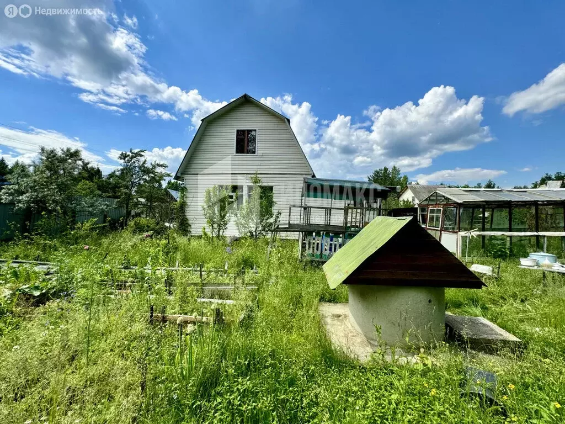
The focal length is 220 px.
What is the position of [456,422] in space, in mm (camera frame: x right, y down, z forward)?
(1357, 1641, 1706)

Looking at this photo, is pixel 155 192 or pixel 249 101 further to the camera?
pixel 155 192

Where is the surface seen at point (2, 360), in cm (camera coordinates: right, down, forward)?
(-284, 151, 222)

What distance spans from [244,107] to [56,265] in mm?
12001

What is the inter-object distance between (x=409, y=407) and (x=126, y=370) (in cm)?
270

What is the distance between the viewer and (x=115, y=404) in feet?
6.30

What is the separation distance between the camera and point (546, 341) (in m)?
3.08

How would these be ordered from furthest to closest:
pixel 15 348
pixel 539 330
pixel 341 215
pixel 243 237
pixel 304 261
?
pixel 341 215, pixel 243 237, pixel 304 261, pixel 539 330, pixel 15 348

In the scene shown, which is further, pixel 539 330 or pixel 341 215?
pixel 341 215

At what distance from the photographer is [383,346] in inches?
121

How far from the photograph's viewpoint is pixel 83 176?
43.9 ft

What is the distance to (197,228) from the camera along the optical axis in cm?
1356

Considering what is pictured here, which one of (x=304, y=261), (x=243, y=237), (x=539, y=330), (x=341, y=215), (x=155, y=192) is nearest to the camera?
(x=539, y=330)

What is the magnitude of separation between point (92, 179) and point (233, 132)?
2408 cm

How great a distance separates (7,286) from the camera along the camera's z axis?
3.81m

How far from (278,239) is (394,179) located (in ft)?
192

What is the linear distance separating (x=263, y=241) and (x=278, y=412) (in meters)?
7.99

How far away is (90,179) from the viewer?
27.1 m

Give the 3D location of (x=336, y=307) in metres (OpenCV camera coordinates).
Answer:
(1.10, 1.93, 4.45)

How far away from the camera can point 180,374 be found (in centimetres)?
213

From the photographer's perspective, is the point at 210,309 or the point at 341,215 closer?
the point at 210,309

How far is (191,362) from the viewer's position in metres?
2.20

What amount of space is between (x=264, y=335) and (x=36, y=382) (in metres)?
2.32
